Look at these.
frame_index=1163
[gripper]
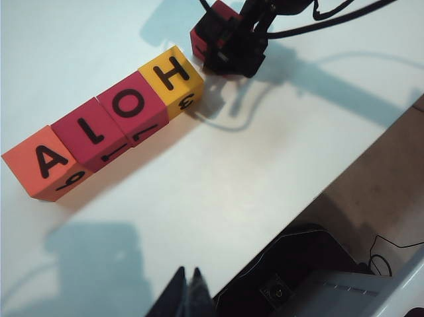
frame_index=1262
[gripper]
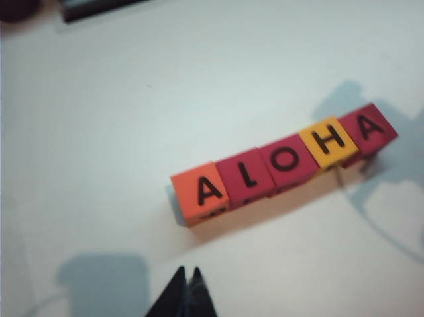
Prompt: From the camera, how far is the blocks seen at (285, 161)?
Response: 32.3 cm

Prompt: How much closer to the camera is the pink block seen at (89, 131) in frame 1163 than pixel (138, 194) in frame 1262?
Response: 8.2 cm

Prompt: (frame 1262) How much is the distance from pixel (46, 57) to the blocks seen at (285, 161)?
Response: 37.6 cm

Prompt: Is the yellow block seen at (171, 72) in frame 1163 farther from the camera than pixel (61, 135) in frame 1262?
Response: no

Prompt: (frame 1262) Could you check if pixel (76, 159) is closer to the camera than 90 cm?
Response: yes

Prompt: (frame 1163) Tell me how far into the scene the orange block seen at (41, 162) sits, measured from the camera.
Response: 27.8 cm

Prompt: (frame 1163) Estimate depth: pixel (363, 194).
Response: 114.4 cm

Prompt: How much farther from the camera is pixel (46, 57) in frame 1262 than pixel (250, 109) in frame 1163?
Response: 7.2 cm

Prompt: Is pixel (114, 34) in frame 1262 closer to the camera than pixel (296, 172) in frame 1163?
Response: no

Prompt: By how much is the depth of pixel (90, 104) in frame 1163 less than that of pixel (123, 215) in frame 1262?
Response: 6.7 cm

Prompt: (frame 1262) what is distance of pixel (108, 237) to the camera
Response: 34.3 cm

